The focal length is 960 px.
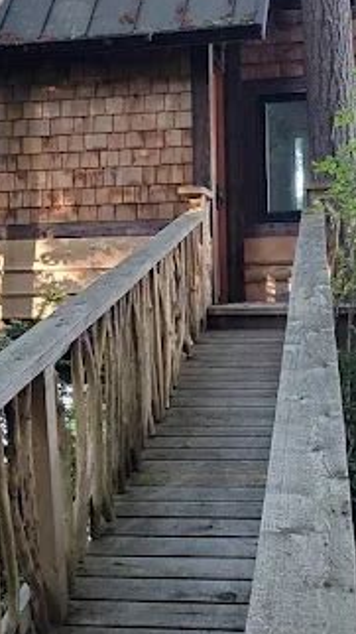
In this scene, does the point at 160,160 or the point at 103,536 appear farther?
the point at 160,160

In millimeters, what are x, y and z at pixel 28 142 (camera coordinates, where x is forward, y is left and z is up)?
(9694, 1537, 1789)

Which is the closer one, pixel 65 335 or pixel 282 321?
pixel 65 335

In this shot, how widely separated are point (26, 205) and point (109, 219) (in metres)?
0.91

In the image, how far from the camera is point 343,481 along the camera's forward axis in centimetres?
187

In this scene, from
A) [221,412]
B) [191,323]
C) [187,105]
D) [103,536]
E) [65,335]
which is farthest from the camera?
[187,105]

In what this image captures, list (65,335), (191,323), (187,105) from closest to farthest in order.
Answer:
(65,335) < (191,323) < (187,105)

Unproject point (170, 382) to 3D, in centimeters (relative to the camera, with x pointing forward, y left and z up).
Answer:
(621, 5, -42)

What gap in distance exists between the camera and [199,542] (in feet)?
13.3

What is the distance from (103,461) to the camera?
4.18 metres

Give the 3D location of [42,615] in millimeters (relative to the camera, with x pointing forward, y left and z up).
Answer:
(3244, 451, -983)

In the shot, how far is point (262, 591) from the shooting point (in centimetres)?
143

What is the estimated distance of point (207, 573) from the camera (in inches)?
148

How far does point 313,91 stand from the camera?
31.3 feet

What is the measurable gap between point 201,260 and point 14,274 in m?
2.49

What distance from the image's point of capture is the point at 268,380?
6.46 meters

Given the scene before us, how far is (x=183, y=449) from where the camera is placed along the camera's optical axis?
5218mm

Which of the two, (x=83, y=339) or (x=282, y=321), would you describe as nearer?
(x=83, y=339)

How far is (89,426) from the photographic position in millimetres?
3919

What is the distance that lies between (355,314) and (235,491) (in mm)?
2854

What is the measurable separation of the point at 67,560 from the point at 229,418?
229cm

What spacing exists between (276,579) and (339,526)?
0.24m

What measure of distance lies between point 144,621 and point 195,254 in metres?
4.68
